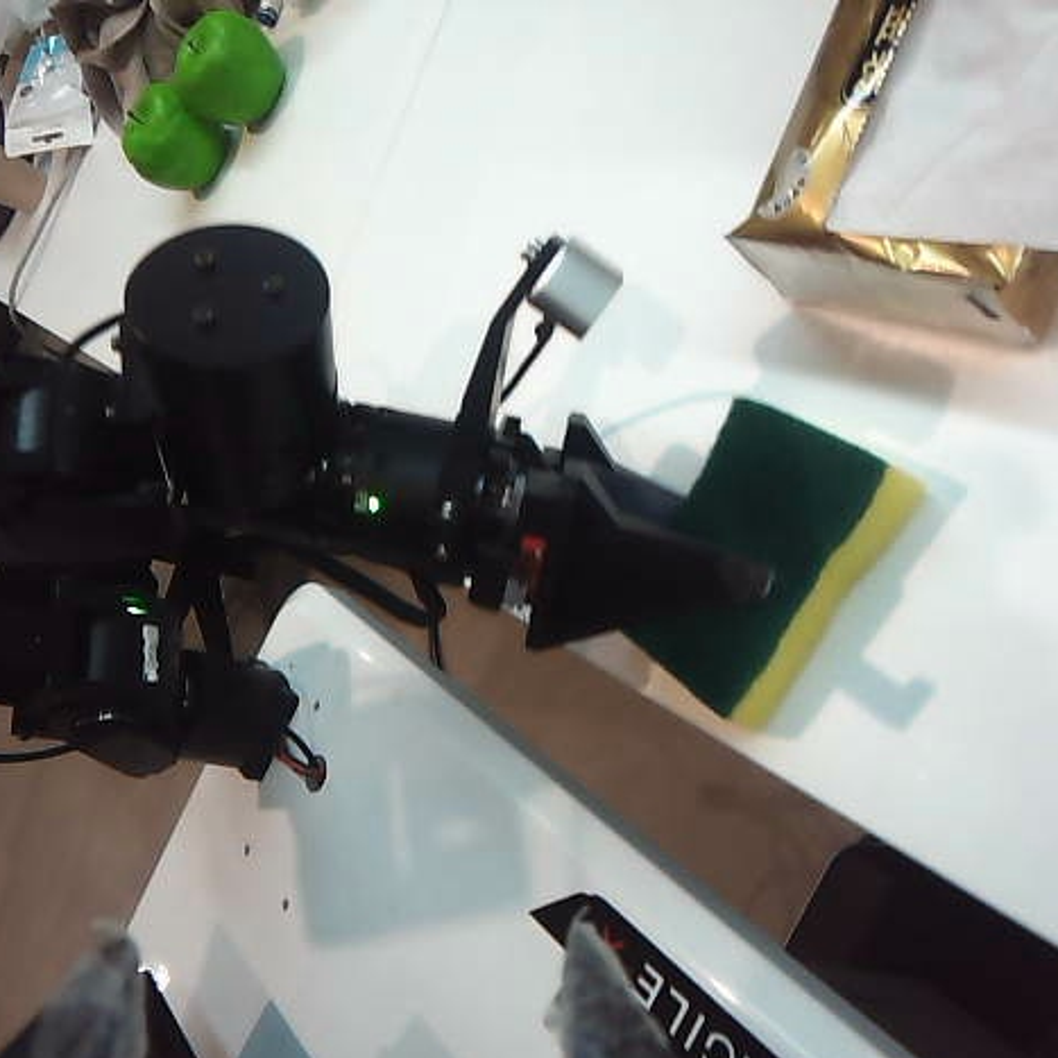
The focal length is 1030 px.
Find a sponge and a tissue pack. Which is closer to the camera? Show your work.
Sponge: at (787, 497), depth ≈ 35.8 cm
Tissue pack: at (997, 293), depth ≈ 30.5 cm
Comparison: 30.5 < 35.8
Answer: tissue pack
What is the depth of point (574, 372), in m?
0.49
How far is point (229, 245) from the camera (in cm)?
31.2
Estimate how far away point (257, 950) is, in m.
0.56
